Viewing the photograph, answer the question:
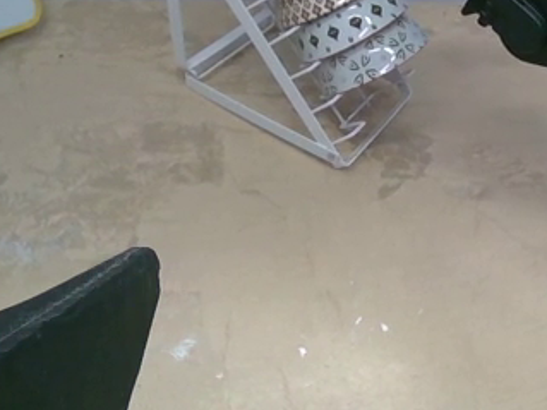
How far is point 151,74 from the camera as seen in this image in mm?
705

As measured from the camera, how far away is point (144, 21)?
764 millimetres

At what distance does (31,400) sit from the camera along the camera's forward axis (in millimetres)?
104

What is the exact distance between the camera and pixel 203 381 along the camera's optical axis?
49.8cm

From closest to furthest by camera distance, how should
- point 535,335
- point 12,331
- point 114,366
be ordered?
point 12,331, point 114,366, point 535,335

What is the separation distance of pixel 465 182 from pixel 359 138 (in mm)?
119

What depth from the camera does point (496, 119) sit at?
74.2 centimetres

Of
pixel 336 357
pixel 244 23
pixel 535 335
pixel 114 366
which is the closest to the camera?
pixel 114 366

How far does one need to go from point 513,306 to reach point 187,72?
0.392m

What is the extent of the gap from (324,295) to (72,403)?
0.447 metres

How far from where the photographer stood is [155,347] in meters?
0.511

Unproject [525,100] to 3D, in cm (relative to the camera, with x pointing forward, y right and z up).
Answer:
(77.4, 30.7, 12.7)

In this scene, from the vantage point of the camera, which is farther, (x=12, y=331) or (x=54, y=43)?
(x=54, y=43)

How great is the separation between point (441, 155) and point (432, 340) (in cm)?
22.4

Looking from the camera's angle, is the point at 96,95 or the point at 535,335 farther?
the point at 96,95

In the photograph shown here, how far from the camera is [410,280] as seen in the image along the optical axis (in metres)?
0.577

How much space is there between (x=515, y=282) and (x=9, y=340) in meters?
0.555

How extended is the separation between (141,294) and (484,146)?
62.2 cm

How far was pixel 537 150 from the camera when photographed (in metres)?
0.717

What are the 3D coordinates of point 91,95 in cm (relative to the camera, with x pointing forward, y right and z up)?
(67.3, -17.2, 10.7)

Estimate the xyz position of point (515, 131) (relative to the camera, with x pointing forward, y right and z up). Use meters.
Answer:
(0.733, 0.277, 0.084)

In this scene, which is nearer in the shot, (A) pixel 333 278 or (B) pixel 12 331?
(B) pixel 12 331

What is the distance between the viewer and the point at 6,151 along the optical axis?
2.009ft
